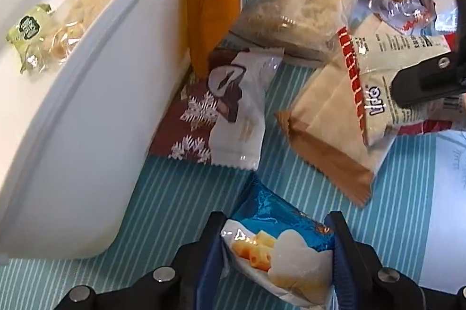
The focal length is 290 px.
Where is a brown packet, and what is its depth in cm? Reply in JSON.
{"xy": [322, 131], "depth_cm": 14.1}
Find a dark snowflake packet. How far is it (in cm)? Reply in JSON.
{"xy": [214, 120], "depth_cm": 13.4}
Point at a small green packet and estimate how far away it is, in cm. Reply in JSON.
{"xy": [41, 16], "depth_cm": 15.3}
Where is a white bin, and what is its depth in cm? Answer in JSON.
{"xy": [28, 165], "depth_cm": 4.9}
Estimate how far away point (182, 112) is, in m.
0.14
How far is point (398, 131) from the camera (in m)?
0.14
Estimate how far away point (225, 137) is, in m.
0.13
